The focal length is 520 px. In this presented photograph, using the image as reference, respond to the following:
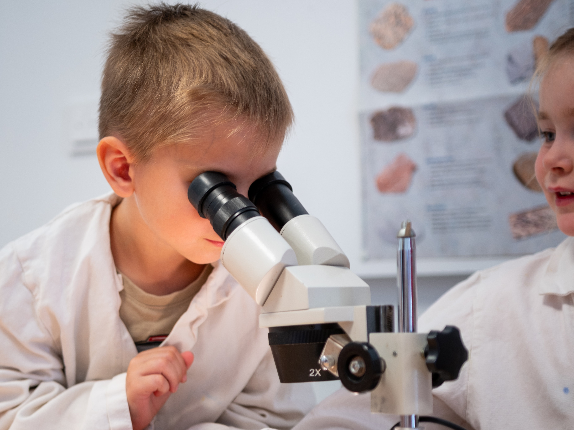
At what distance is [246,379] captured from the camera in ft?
3.21

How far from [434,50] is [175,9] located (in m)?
0.64

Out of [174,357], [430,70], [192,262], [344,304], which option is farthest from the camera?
[430,70]

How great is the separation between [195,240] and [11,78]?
3.27ft

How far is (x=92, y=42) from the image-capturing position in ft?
4.59

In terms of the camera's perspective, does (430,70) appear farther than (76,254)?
Yes

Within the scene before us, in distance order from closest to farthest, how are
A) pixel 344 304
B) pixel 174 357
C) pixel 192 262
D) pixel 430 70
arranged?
pixel 344 304, pixel 174 357, pixel 192 262, pixel 430 70

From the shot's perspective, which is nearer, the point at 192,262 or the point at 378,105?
the point at 192,262

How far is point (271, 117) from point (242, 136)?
7cm

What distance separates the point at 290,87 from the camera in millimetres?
1310

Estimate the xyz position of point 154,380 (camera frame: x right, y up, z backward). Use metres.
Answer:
(-0.20, -0.25, -0.77)

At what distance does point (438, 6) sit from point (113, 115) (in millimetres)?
814

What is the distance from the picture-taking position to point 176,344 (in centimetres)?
90

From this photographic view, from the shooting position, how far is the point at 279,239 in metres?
0.58

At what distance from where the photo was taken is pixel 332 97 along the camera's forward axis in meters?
1.28

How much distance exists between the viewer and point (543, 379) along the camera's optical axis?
0.81m

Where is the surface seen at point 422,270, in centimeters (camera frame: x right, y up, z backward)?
(31, -13, -121)

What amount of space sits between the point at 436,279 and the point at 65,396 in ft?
2.71

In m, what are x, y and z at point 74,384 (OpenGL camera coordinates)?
(-0.37, -0.30, -0.90)

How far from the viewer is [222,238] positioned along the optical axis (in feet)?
2.05

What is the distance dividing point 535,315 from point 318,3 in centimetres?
87

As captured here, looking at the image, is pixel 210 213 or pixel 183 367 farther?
pixel 183 367

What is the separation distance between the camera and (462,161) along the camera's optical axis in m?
1.21
